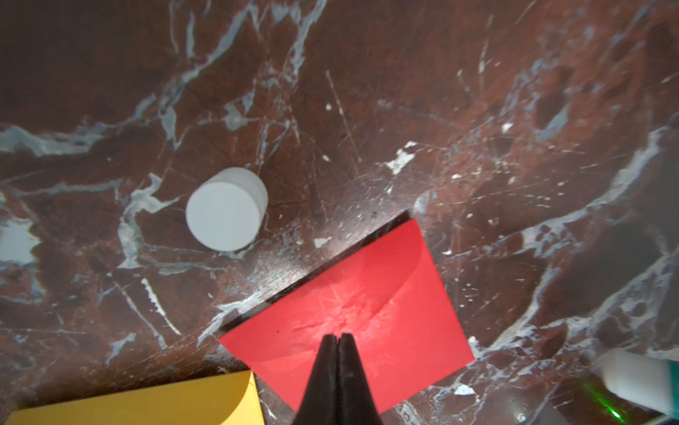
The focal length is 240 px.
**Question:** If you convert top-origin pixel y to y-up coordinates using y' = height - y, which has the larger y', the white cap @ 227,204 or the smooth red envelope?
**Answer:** the white cap

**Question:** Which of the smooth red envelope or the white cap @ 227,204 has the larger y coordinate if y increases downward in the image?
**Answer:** the smooth red envelope

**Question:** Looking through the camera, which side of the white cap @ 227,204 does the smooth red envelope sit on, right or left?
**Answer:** right

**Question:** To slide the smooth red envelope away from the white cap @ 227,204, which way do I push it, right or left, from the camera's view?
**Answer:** right

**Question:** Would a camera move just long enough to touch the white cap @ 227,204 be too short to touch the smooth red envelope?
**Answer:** yes

